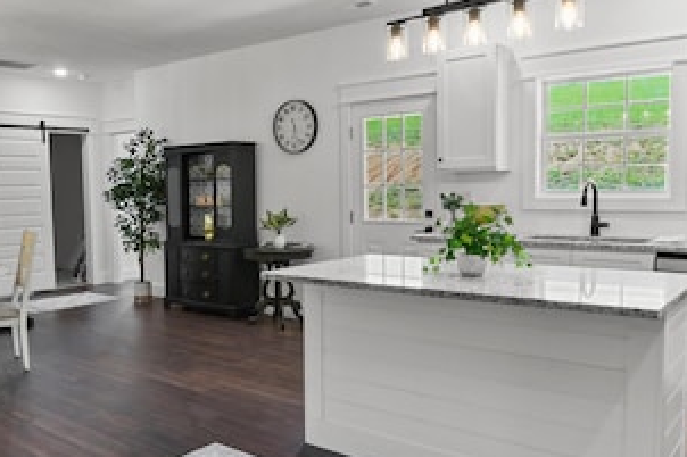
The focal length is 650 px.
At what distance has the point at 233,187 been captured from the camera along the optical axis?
21.0 ft

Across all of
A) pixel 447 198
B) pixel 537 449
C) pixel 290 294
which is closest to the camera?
pixel 537 449

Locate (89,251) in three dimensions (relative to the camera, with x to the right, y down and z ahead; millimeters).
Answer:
(-3420, 307, 8352)

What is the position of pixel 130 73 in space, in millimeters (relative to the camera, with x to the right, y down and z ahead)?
(-2615, -1888, 7700)

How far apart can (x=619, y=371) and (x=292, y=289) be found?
395cm

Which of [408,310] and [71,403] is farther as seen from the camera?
[71,403]

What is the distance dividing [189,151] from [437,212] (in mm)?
2672

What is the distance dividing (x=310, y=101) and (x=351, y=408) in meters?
3.74

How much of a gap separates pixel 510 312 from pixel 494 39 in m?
2.98

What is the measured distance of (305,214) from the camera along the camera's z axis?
627 cm

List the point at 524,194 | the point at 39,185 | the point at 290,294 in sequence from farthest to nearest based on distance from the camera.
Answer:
the point at 39,185 > the point at 290,294 > the point at 524,194

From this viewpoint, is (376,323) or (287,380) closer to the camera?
(376,323)

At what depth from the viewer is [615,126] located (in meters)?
4.78

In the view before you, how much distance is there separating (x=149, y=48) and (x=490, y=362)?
16.4 feet

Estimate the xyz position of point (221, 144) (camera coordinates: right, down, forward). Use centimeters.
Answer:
(-123, -83, 638)

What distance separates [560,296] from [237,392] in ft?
7.34

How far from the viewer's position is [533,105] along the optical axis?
5.01m

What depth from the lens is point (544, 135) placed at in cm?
501

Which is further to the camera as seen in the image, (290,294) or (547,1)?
(290,294)

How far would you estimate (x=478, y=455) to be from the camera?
275 cm

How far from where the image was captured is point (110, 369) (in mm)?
4412

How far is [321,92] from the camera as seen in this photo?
240 inches

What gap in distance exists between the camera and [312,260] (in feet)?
20.2
